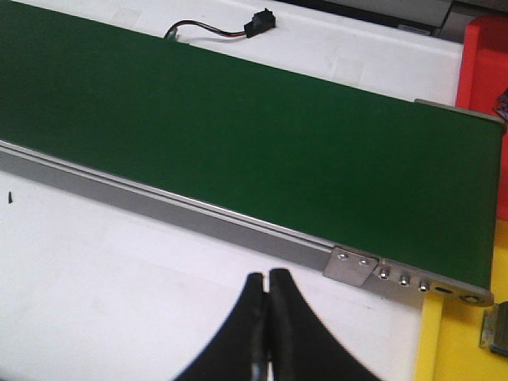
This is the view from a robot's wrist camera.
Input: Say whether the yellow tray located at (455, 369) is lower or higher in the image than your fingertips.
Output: lower
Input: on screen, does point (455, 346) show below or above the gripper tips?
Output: below
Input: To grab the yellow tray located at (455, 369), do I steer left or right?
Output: right
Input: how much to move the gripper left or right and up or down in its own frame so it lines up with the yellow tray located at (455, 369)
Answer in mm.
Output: right by 144 mm; down by 173 mm
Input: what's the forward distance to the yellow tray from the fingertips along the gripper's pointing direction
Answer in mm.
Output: approx. 157 mm
